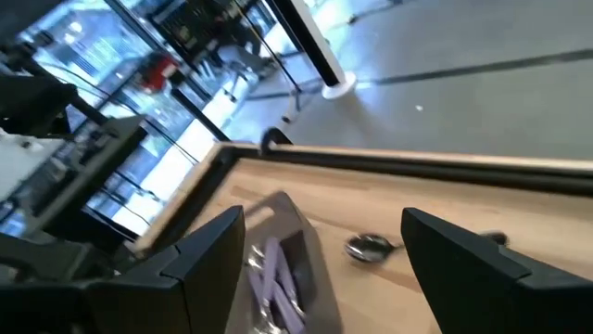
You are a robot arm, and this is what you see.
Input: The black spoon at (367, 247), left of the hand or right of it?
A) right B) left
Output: A
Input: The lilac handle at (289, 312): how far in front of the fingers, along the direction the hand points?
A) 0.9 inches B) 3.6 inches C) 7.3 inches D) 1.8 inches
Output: C
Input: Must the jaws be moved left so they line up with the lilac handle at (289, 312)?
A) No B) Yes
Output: B
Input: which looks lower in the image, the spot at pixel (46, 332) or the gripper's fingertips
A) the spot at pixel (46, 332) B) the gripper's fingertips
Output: A
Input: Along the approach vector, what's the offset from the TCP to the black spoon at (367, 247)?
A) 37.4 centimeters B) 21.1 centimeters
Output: B
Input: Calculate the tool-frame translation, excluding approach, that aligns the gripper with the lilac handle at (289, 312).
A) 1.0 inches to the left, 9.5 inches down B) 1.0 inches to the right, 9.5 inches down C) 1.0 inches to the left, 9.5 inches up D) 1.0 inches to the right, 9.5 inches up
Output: A
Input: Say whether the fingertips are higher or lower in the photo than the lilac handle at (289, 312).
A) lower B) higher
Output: B
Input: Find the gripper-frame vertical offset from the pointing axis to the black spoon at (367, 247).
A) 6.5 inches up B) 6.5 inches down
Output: B
